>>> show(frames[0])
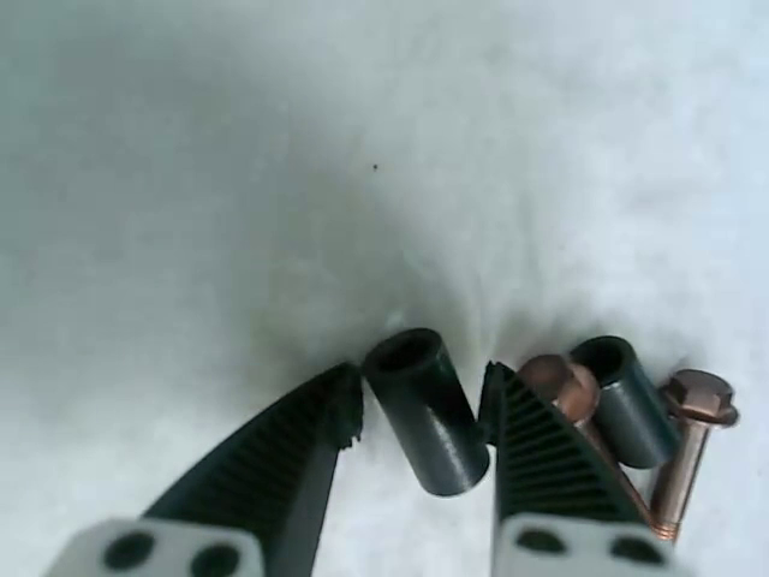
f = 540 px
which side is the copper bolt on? right
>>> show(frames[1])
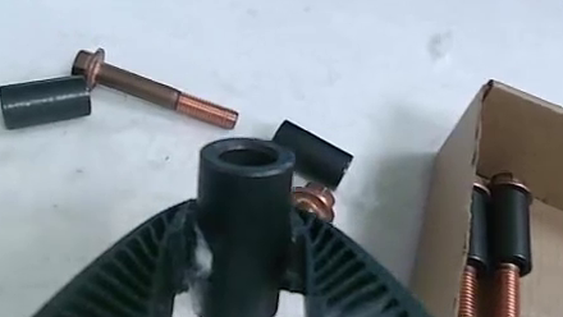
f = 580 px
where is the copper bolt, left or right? left
